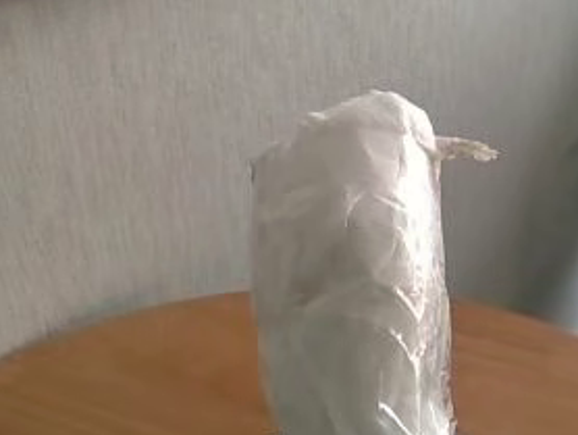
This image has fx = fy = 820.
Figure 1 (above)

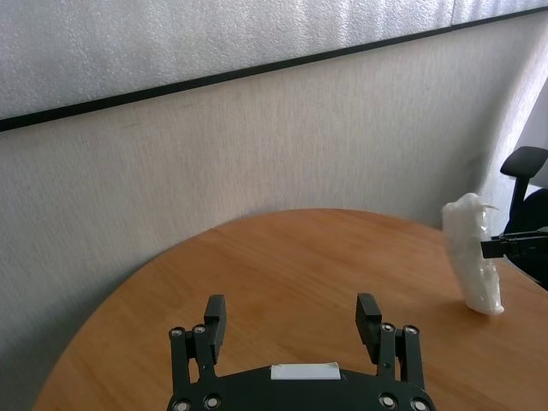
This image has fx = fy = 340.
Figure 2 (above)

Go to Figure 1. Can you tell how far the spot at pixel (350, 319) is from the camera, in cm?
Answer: 16.0 centimeters
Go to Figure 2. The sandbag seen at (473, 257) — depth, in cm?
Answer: 36.8 centimeters
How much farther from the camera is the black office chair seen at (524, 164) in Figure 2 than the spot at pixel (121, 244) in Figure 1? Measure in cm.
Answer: 37.3 centimeters
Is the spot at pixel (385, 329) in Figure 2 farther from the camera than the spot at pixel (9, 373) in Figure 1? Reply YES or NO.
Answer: NO
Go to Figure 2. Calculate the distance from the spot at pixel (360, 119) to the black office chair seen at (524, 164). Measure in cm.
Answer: 64.1 centimeters
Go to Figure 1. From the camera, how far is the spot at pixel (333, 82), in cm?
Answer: 73.4 centimeters
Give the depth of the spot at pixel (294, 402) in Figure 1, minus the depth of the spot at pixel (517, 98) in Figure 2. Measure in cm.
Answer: -93.0 centimeters
